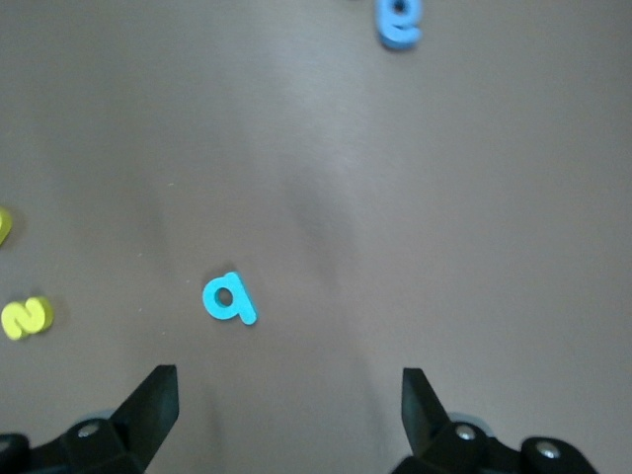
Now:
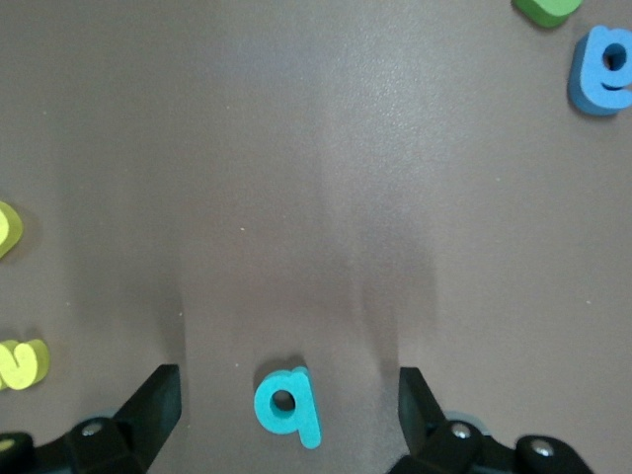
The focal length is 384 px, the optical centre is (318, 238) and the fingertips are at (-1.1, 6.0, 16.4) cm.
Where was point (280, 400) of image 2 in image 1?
[224, 298]
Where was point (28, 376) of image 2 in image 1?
[39, 322]
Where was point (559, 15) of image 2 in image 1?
out of view
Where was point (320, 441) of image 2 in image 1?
[256, 317]
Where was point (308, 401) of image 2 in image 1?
[241, 292]
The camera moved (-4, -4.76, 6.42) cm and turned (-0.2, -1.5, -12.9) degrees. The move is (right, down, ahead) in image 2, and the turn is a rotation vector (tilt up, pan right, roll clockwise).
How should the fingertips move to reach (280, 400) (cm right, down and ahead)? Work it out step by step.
Match in image 1: (224, 298)
Lens distortion: small
With the camera's turn undone = (224, 298) rotated by (0.2, 1.5, 12.9) degrees = (224, 275)
Disparity in y = 275 - 400 = -125 px
Pixels from centre = 275 - 238 = 37 px
Depth = (focal length * move down - pixels from centre * move ahead) / disparity = (384 * (-4.76) - 37 * 6.42) / (-125) = (-1827.84 - 237.54) / (-125) = -2065.38 / (-125) = 16.5 cm
Right of the camera = (x - centre x) * depth / focal length = (280 - 318) * 16.5 / 384 = -1.6 cm
Down from the camera = (y - centre y) * depth / focal length = (400 - 238) * 16.5 / 384 = 7.0 cm
Offset = (right, down, depth) - fingertips = (-1.6, 7.0, 16.5) - (-1.1, 6.0, 16.4) = (-0.5, 1.0, 0.1) cm
Between the fingers? maybe
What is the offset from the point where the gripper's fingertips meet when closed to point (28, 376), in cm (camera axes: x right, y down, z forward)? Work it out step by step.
Match in image 1: (39, 322)
Lens distortion: small
With the camera's turn undone = (39, 322) rotated by (0.2, 1.5, 12.9) degrees = (43, 257)
Disparity in y = 257 - 376 = -119 px
Pixels from centre = 257 - 238 = 19 px
Depth = (focal length * move down - pixels from centre * move ahead) / disparity = (384 * (-4.76) - 19 * 6.42) / (-119) = (-1827.84 - 121.98) / (-119) = -1949.82 / (-119) = 16.4 cm
Right of the camera ~ -12.6 cm
Down from the camera ~ 6.0 cm
Offset = (right, down, depth) - fingertips = (-12.6, 6.0, 16.4) - (-1.1, 6.0, 16.4) = (-11.5, 0.0, 0.0) cm
Between the fingers? no
